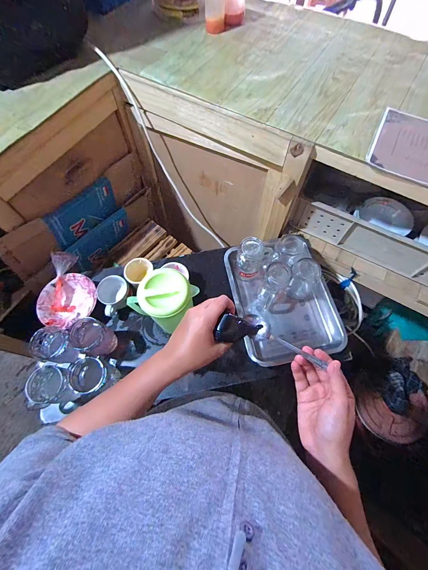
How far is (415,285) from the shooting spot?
789mm

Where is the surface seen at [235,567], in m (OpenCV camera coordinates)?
(0.015, 0.189, 0.172)

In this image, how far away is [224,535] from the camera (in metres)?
0.19

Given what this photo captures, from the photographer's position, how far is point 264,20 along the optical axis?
80.2cm

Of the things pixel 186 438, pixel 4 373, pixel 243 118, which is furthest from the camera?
pixel 4 373

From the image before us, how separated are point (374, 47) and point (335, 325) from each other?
795 mm

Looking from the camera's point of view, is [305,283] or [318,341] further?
[305,283]

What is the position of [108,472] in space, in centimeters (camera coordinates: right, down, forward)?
(-8.9, 16.0, 21.8)

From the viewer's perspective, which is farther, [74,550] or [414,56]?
[414,56]

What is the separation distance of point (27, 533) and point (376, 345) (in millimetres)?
1423

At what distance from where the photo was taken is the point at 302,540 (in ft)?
0.68

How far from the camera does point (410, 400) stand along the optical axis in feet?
3.37

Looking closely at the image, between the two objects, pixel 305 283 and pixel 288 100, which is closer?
pixel 288 100

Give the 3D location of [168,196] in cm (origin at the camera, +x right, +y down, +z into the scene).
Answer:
(-18.8, -36.8, 107.1)

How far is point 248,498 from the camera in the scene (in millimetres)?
220

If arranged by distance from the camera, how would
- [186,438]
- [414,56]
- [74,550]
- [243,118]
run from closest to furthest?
[74,550], [186,438], [243,118], [414,56]

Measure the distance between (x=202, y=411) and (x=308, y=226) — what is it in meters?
0.69

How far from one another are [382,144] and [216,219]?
1.939ft

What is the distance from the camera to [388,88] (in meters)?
0.65

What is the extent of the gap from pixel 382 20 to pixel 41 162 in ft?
4.85

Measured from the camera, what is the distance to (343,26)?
31.25 inches

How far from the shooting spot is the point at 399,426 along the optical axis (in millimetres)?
987

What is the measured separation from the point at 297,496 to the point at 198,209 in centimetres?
92.8
